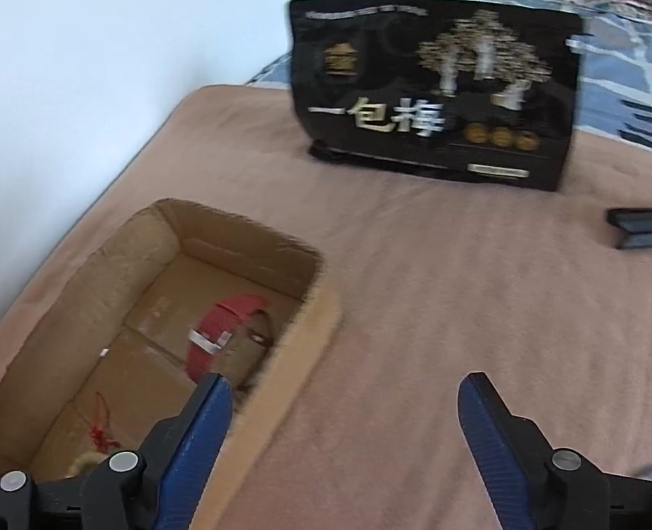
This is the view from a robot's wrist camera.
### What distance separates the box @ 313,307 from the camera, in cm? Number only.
21.9

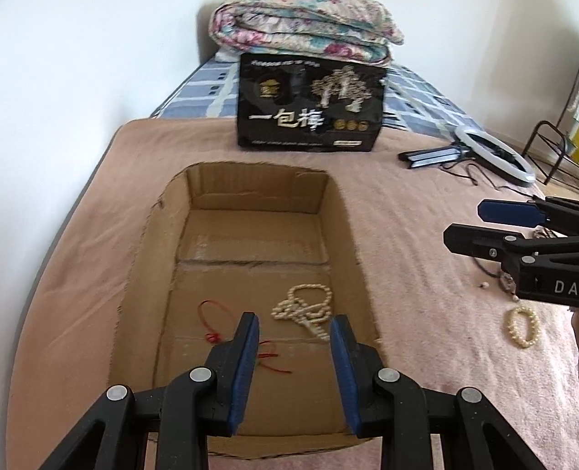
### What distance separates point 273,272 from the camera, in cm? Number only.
27.2

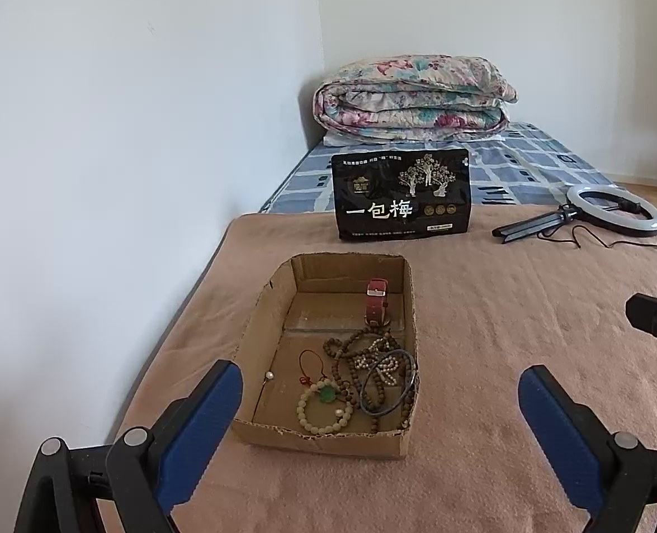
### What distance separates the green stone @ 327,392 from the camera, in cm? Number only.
34.3

